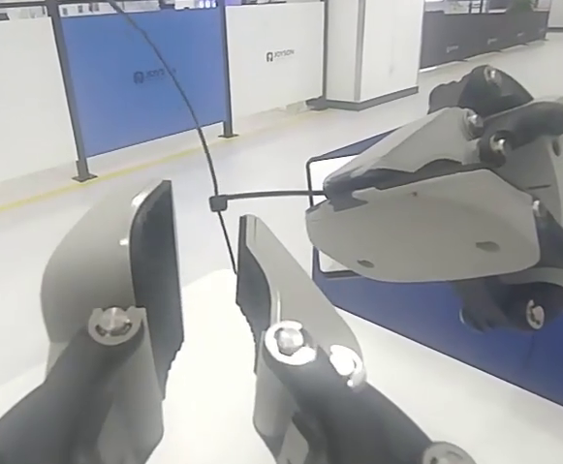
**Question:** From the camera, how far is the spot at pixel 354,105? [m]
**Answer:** Approximately 4.632 m.

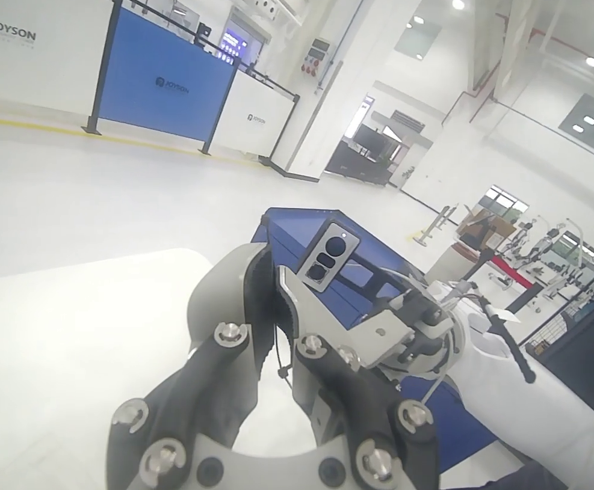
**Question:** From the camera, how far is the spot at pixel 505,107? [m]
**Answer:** Approximately 6.027 m.

